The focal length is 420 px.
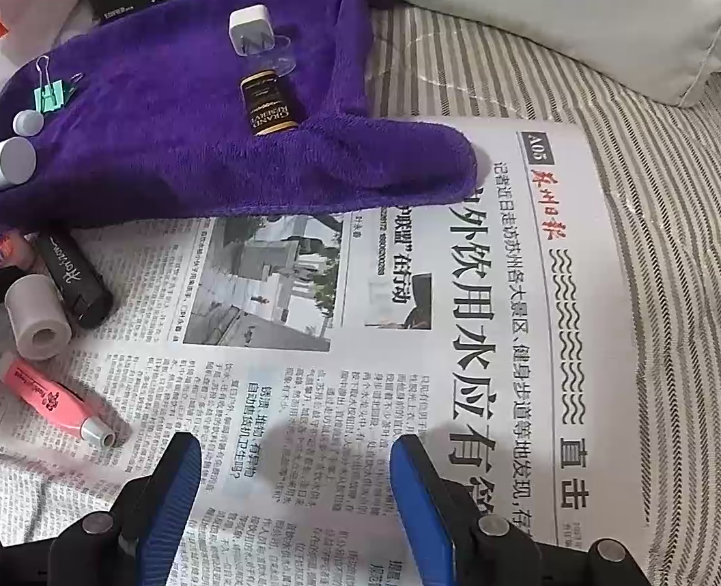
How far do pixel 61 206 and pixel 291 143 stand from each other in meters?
0.13

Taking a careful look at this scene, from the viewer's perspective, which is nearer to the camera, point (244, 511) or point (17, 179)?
point (244, 511)

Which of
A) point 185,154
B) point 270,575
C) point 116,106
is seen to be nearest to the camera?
point 270,575

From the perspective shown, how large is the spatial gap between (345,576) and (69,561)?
0.09m

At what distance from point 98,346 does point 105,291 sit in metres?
0.03

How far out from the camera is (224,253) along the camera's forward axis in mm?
176

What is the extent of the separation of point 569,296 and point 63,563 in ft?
0.56

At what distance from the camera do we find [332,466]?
128mm

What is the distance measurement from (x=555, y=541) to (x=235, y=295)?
0.497 feet

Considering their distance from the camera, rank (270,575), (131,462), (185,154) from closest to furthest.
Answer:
(270,575) → (131,462) → (185,154)

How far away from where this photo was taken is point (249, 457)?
0.13 metres

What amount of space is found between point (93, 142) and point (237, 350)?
0.19m

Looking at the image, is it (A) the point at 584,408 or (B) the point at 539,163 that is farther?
(B) the point at 539,163

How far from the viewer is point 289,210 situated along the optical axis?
0.579 ft

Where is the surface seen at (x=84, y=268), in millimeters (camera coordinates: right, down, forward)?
(-130, -15, 169)

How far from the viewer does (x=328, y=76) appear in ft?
0.72

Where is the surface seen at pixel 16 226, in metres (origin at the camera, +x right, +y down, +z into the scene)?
(-0.205, -0.048, 0.190)

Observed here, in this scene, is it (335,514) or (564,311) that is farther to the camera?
(564,311)

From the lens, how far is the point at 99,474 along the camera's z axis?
129 millimetres

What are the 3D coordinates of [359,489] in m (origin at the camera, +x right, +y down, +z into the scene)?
(0.001, 0.062, 0.124)

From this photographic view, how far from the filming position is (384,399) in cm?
13.8

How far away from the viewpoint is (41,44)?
1.014 ft

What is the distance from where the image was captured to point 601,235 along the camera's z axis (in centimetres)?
15.4
